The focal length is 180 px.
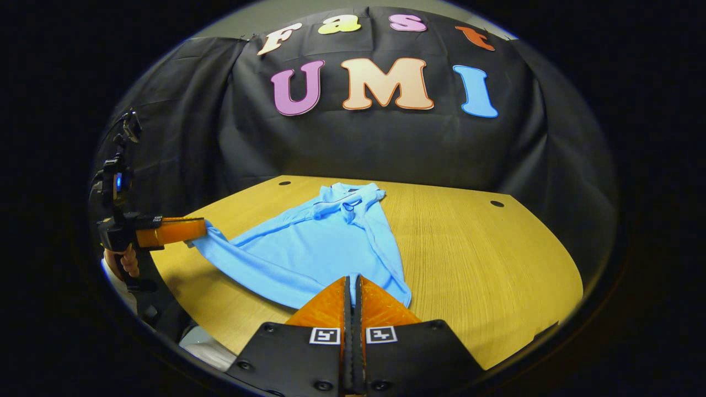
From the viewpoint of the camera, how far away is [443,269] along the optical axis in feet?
0.800

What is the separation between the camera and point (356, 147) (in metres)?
0.684

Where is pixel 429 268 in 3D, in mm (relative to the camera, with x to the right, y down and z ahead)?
(126, 120, 251)

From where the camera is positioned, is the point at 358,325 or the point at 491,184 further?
the point at 491,184

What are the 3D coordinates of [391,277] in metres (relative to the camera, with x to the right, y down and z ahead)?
(0.059, 0.126, 0.237)

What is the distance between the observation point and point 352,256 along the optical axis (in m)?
0.293

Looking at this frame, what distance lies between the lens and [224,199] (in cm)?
56.3

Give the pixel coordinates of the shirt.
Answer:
(309,248)

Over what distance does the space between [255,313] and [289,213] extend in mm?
307

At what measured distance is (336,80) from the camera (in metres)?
0.559

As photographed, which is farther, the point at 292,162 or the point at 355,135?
the point at 292,162

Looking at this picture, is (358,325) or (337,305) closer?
(358,325)

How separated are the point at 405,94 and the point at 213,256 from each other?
0.785m

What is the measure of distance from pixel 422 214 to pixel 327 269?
0.957 feet

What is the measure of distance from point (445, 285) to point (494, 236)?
0.224 m

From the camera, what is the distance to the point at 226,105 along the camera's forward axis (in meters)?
0.695

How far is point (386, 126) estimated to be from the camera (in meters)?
0.612

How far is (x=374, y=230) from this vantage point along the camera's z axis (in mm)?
359
